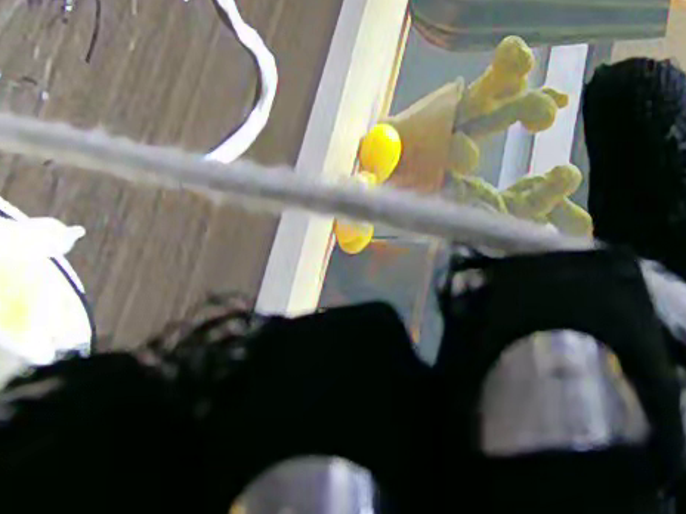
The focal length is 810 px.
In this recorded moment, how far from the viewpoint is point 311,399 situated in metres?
0.069

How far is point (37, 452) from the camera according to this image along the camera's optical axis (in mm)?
70

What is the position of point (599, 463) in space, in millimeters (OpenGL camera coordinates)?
(19, -16, -59)

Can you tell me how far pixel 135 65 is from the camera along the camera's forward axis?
33.2 centimetres

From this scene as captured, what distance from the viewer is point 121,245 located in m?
0.349

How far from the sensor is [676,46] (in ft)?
1.619

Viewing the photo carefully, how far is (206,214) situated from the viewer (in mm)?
423

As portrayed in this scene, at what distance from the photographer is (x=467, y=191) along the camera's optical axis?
1.618 feet

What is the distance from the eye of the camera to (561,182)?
47.9 cm

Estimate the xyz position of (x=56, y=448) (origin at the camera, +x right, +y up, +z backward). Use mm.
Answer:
(-22, -15, -70)

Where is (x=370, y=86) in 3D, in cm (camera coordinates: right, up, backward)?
(2.0, 11.2, -53.1)

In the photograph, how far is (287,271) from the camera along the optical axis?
50.8 cm
